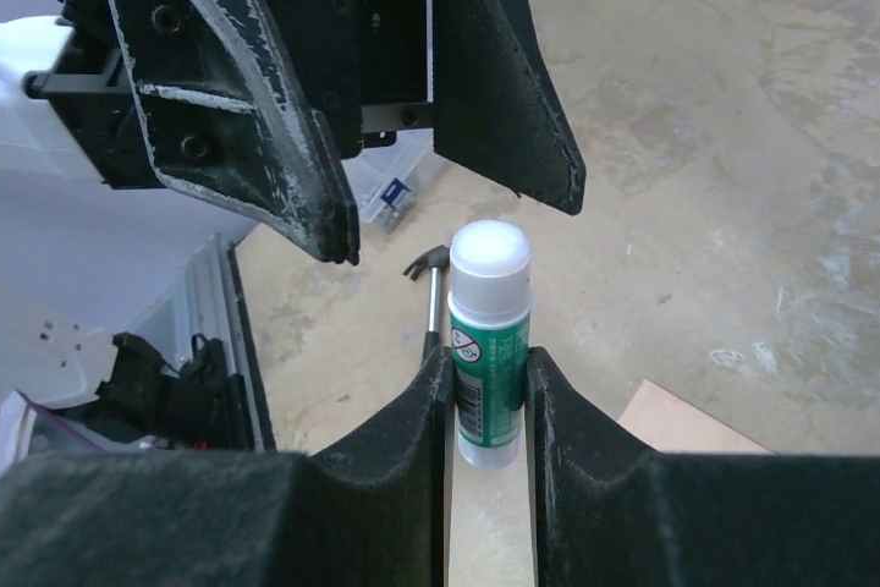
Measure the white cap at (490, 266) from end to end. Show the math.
Real size ≈ 2.3 cm
Endpoints: (490, 220), (490, 324)
Size in the image = 324 - 220 = 104 px
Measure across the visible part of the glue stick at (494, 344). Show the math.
Real size ≈ 1.8 cm
Endpoints: (452, 344), (527, 344)
Size in the image = 527 - 452 = 75 px
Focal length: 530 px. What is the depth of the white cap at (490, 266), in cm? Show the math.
Depth = focal length · real size / size in the image = 530 · 2.3 / 104 = 11.7 cm
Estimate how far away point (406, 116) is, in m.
0.185
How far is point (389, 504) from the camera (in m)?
0.064
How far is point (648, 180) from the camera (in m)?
0.430
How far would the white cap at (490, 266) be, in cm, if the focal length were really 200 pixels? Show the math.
Depth = focal length · real size / size in the image = 200 · 2.3 / 104 = 4.4 cm
